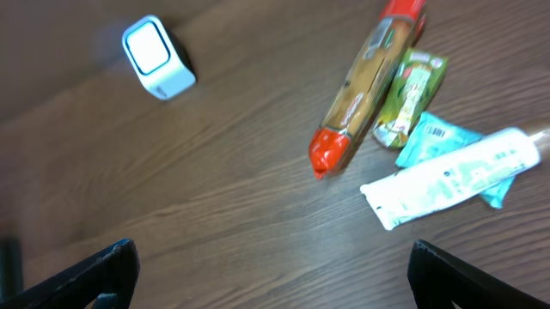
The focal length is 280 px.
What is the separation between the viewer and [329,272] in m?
0.403

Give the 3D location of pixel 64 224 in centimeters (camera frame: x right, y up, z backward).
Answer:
(-44.9, -15.4, -59.4)

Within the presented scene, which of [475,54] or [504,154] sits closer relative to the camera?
[504,154]

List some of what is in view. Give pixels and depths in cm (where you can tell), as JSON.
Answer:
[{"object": "green packet", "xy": [415, 93], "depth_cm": 36.1}, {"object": "teal packet", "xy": [430, 143], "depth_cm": 37.1}, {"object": "white tube", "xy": [455, 175], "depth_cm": 33.7}, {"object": "blue-framed window", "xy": [158, 57]}]

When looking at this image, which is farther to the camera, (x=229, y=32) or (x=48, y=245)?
(x=48, y=245)

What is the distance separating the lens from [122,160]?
1.885 ft

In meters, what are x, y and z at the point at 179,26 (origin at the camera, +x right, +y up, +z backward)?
(-0.200, 0.273, -0.596)

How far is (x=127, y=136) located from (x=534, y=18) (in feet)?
2.323

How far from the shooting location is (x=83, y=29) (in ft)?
1.878

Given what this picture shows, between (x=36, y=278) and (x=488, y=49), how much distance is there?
0.930 meters

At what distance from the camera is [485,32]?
39.6 centimetres

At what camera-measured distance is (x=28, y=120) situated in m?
0.703

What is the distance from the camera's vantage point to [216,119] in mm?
518

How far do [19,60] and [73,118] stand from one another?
153 millimetres

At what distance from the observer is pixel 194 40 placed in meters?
0.573

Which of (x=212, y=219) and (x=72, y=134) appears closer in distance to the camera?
(x=212, y=219)

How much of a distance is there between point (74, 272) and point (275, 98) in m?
0.440

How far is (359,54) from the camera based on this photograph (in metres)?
0.411
